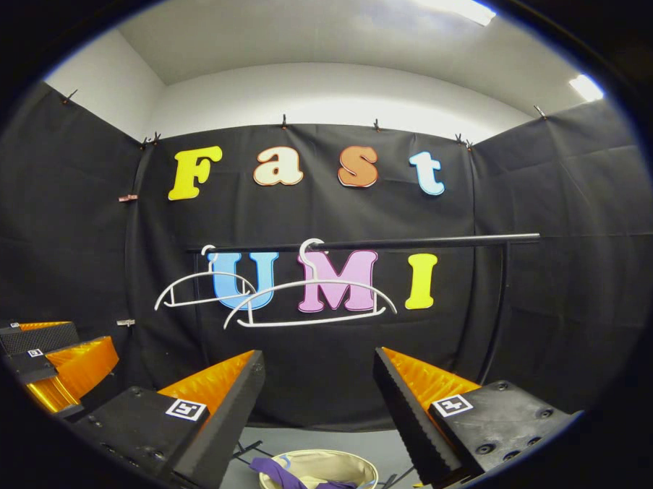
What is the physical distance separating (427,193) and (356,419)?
4.768ft

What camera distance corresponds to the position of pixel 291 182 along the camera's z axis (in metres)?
0.99

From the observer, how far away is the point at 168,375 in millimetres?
801

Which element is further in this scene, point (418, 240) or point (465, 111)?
point (465, 111)

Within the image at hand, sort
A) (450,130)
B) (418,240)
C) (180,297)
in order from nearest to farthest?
(418,240) → (180,297) → (450,130)

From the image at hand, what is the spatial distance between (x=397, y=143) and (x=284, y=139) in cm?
59.6

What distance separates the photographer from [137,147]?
0.86 m

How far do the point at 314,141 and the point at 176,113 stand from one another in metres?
1.07

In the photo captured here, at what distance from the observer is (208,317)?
2.894 feet

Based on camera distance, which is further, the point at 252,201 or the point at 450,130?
the point at 450,130

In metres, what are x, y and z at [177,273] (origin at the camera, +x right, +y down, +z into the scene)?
(-0.672, 0.147, 0.886)

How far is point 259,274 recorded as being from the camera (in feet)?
3.03

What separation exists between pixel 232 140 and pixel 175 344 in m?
1.17

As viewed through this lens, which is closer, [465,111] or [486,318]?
[486,318]

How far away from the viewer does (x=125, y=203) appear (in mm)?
828

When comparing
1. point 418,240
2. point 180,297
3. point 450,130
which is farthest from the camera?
point 450,130

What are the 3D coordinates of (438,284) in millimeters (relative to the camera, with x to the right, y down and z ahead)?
(550, 217, 1025)

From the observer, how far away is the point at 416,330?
0.99 m

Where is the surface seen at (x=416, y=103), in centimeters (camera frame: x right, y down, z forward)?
(67.4, -116.7, 130.2)

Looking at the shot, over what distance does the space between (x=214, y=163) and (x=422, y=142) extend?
3.697 ft

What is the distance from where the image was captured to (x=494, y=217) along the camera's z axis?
1.01m

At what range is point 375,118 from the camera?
1.18m

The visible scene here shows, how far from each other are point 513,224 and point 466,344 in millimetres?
762
